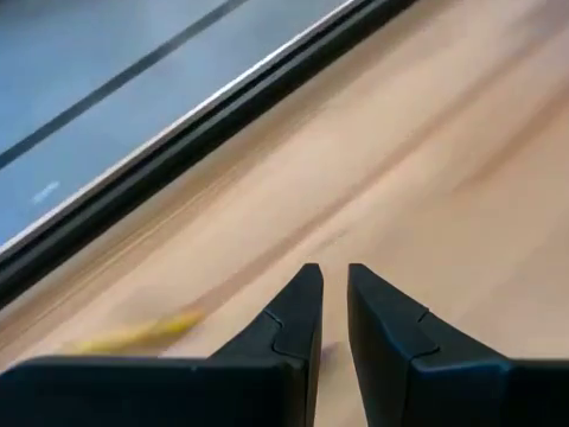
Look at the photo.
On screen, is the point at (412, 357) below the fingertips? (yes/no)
Yes.
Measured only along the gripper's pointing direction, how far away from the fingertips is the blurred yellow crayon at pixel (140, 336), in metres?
0.089 metres.
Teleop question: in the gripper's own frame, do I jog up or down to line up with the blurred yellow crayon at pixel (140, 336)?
Down.
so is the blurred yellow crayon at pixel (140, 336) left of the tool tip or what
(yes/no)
Yes.
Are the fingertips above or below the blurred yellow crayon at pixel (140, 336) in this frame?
Above.
